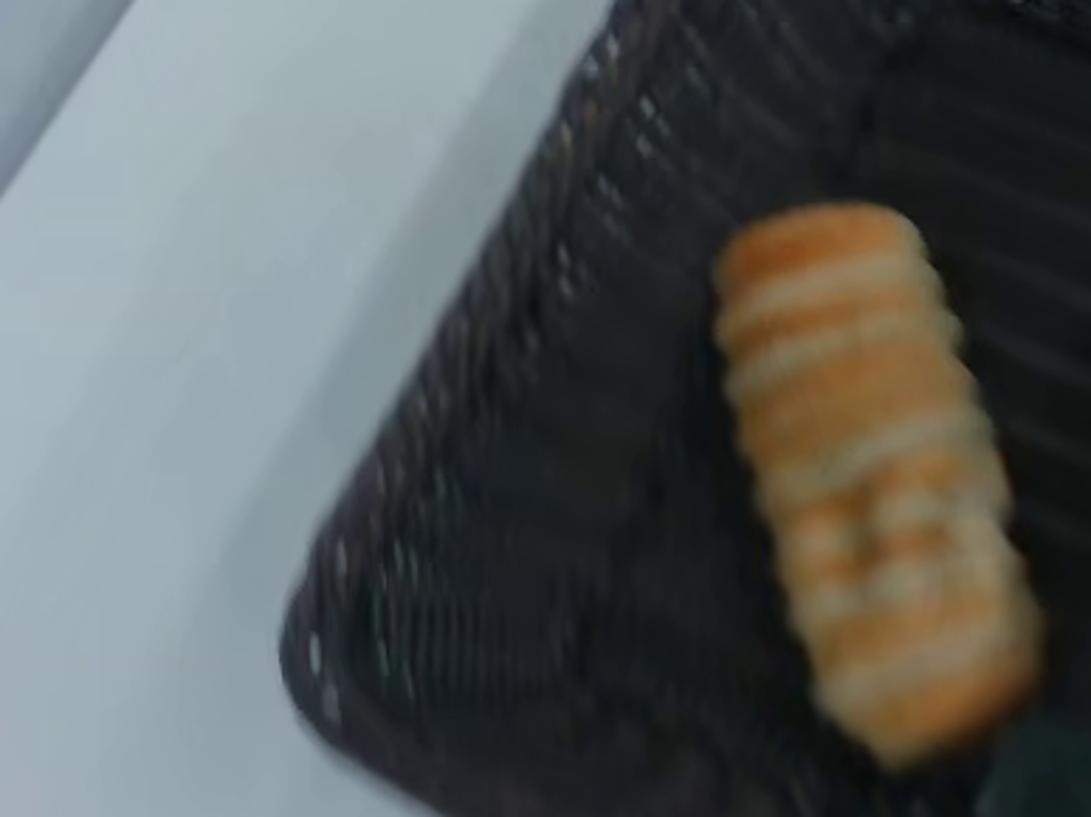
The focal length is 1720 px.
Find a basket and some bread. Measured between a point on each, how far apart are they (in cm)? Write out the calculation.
Basket: pixel (562, 545), depth ≈ 49.0 cm
Bread: pixel (875, 485), depth ≈ 45.1 cm
Gap in the image plane ≈ 8.9 cm
Depth gap = 49.0 - 45.1 = 3.9 cm
Distance = √(gap in the image plane² + depth gap²) = √(8.9² + 3.9²) = 9.7 cm
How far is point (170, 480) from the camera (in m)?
0.530
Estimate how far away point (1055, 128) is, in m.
0.526
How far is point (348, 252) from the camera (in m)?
0.544
